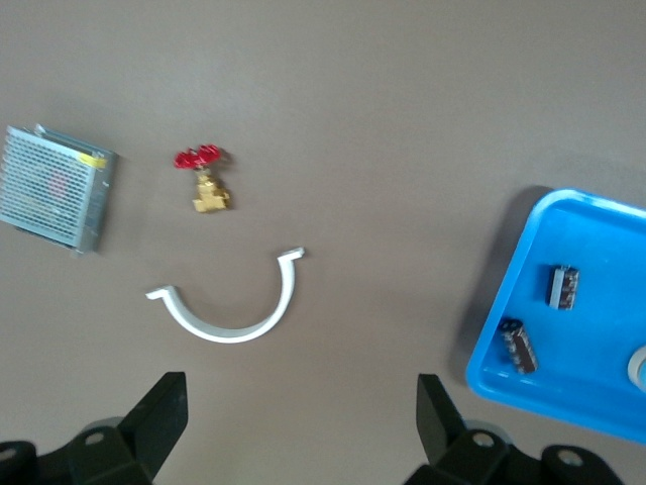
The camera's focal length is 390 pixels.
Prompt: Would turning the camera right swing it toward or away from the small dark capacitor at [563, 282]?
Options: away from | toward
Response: toward

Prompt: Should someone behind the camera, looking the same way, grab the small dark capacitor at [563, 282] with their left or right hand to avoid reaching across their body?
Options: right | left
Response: right

